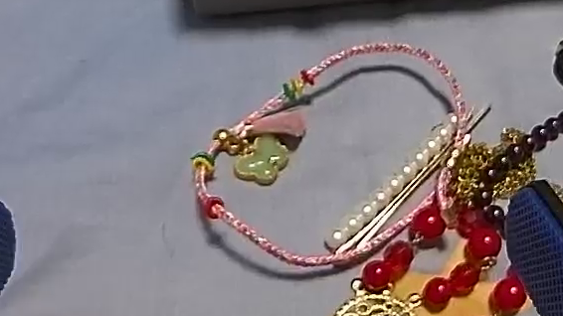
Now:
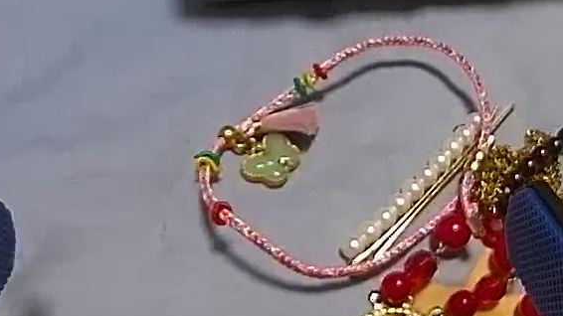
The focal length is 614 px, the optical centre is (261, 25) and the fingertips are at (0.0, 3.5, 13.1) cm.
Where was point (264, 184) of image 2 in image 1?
[255, 182]
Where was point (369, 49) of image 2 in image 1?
[353, 56]
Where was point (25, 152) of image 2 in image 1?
[38, 159]
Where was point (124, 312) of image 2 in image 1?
[128, 304]
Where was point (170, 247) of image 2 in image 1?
[169, 244]
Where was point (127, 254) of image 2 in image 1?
[131, 251]
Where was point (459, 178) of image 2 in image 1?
[436, 174]
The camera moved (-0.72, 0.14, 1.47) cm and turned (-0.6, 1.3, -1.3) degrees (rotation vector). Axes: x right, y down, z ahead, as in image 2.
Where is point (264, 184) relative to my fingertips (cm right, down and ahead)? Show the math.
In image 1: (255, 182)
Lens distortion: small
Without the rotation = (255, 182) rotated by (0.6, -1.3, 1.3) degrees = (238, 175)
Shift in x = 238 - 264 = -26 px
Pixels from centre = 238 - 261 = -23 px
Depth = (focal length · move right - pixels from centre · move ahead) / shift = (614 · (-0.72) - (-23) · 1.47) / (-26) = (-442.08 - (-33.81)) / (-26) = -408.27 / (-26) = 15.7 cm
Right of the camera = (x - centre x) · depth / focal length = (264 - 261) · 15.7 / 614 = 0.1 cm
Down from the camera = (y - centre y) · depth / focal length = (184 - 25) · 15.7 / 614 = 4.1 cm
From the fingertips = (right, down, depth) - fingertips = (0.1, 4.1, 15.7) - (0.0, 3.5, 13.1) = (0.1, 0.6, 2.6) cm
Between the fingers? no
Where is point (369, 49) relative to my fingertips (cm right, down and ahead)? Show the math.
In image 1: (353, 56)
Lens distortion: small
Without the rotation = (353, 56) rotated by (0.6, -1.3, 1.3) degrees = (338, 51)
Shift in x = 338 - 369 = -31 px
Pixels from centre = 338 - 261 = 77 px
Depth = (focal length · move right - pixels from centre · move ahead) / shift = (614 · (-0.72) - 77 · 1.47) / (-31) = (-442.08 - 113.19) / (-31) = -555.27 / (-31) = 17.9 cm
Right of the camera = (x - centre x) · depth / focal length = (369 - 261) · 17.9 / 614 = 3.1 cm
Down from the camera = (y - centre y) · depth / focal length = (49 - 25) · 17.9 / 614 = 0.7 cm
From the fingertips = (right, down, depth) - fingertips = (3.1, 0.7, 17.9) - (0.0, 3.5, 13.1) = (3.1, -2.8, 4.8) cm
Between the fingers? no
